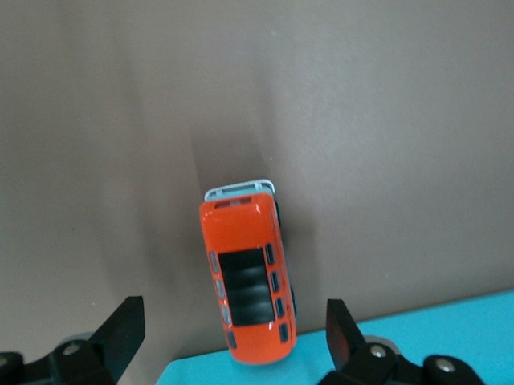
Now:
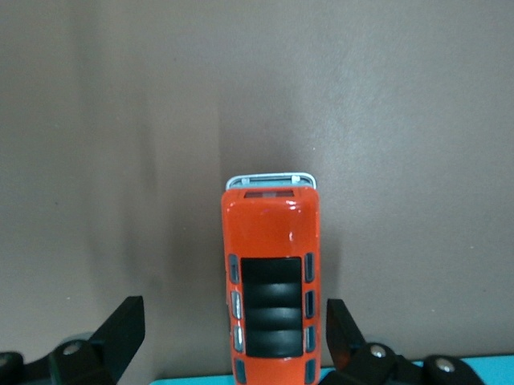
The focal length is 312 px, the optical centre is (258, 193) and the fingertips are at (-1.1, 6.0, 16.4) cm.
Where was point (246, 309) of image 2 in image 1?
[228, 291]
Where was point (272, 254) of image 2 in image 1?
[240, 247]
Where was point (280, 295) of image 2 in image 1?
[252, 277]
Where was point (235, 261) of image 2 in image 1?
[214, 256]
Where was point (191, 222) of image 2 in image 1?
[182, 230]
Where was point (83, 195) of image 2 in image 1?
[93, 220]
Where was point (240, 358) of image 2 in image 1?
[229, 329]
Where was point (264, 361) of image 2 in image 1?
[247, 328]
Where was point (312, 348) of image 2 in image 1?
[282, 314]
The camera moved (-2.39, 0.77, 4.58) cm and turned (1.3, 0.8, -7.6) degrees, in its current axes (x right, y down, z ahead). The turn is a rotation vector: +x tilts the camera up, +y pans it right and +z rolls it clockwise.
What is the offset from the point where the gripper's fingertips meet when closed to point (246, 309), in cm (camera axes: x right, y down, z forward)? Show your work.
Same point in image 1: (228, 291)
Lens distortion: small
Corrected for the turn = (228, 291) rotated by (-1.3, -0.8, 7.6) degrees = (210, 294)
Parallax in x = 210 - 246 = -36 px
Pixels from centre = 210 - 258 = -48 px
Depth = (focal length * move right - pixels from centre * move ahead) / parallax = (312 * (-2.39) - (-48) * 4.58) / (-36) = (-745.68 - (-219.84)) / (-36) = -525.84 / (-36) = 14.6 cm
Right of the camera = (x - centre x) * depth / focal length = (246 - 258) * 14.6 / 312 = -0.6 cm
Down from the camera = (y - centre y) * depth / focal length = (309 - 193) * 14.6 / 312 = 5.4 cm
Offset = (right, down, depth) - fingertips = (-0.6, 5.4, 14.6) - (-1.1, 6.0, 16.4) = (0.5, -0.6, -1.8) cm
Between the fingers? yes
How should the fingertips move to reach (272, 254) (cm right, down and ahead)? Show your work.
Same point in image 1: (240, 247)
Lens distortion: small
Corrected for the turn = (240, 247) rotated by (-1.3, -0.8, 7.6) degrees = (228, 251)
Parallax in x = 228 - 272 = -44 px
Pixels from centre = 228 - 258 = -30 px
Depth = (focal length * move right - pixels from centre * move ahead) / parallax = (312 * (-2.39) - (-30) * 4.58) / (-44) = (-745.68 - (-137.4)) / (-44) = -608.28 / (-44) = 13.8 cm
Right of the camera = (x - centre x) * depth / focal length = (272 - 258) * 13.8 / 312 = 0.6 cm
Down from the camera = (y - centre y) * depth / focal length = (254 - 193) * 13.8 / 312 = 2.7 cm
Offset = (right, down, depth) - fingertips = (0.6, 2.7, 13.8) - (-1.1, 6.0, 16.4) = (1.7, -3.3, -2.6) cm
Between the fingers? no
